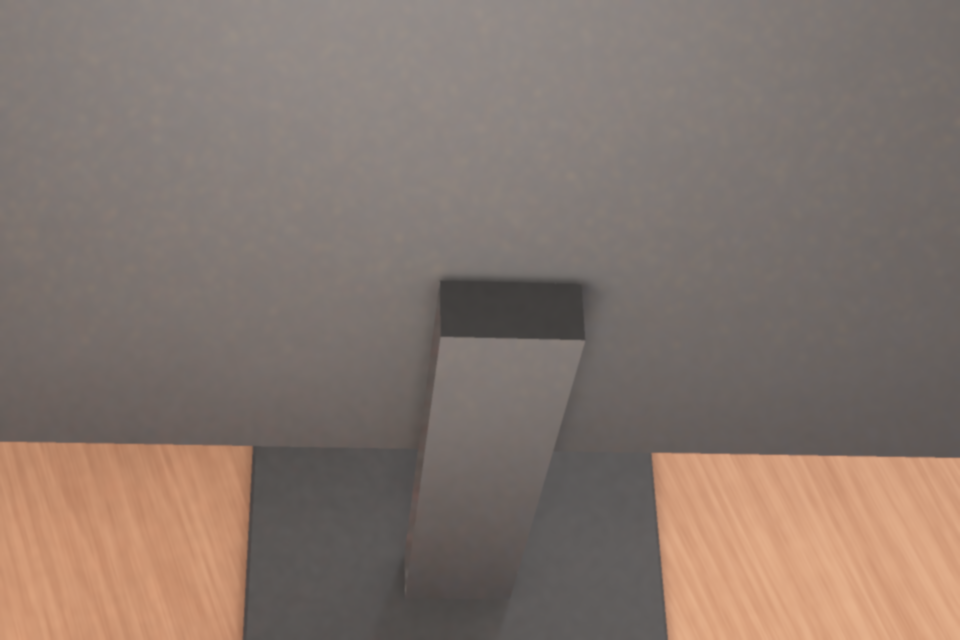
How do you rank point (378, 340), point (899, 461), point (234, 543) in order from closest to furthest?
point (378, 340) → point (234, 543) → point (899, 461)

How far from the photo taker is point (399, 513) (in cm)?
85.9

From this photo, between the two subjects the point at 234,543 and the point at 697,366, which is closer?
the point at 697,366

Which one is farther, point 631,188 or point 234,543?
point 234,543

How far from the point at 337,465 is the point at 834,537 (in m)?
0.276

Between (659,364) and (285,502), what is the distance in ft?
0.862

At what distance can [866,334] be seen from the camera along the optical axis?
26.12 inches

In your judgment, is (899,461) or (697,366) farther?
(899,461)

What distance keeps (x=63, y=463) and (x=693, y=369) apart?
369 millimetres

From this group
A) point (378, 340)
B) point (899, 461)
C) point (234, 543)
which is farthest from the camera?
point (899, 461)

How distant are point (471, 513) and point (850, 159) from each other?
271 mm

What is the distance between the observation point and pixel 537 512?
2.842 ft

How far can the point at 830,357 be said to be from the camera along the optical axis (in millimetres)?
680

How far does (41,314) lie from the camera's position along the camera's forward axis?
633mm

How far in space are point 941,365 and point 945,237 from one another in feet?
0.335

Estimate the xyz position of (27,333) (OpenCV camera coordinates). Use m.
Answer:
(-0.182, 0.005, 0.646)

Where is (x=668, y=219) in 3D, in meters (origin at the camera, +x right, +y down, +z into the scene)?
(0.069, -0.037, 0.587)

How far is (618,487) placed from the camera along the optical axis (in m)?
0.878

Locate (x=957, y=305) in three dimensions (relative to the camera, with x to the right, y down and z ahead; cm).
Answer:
(19.2, -0.6, 64.5)

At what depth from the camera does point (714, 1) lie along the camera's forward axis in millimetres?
487

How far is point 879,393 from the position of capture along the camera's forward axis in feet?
2.325

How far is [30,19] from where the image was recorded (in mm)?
486

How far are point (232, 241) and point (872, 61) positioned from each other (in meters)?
0.237
